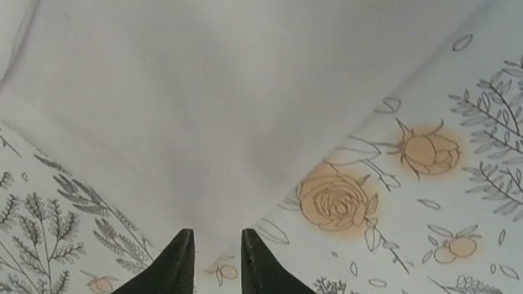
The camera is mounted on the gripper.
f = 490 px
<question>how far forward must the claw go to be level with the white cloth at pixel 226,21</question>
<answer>About 6.0 cm along the axis.</answer>
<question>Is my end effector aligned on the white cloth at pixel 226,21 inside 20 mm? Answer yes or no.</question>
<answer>no</answer>
